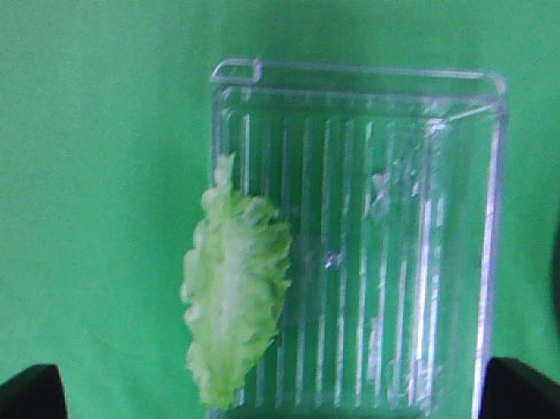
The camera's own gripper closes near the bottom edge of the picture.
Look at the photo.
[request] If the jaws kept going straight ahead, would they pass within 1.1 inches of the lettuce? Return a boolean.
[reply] False
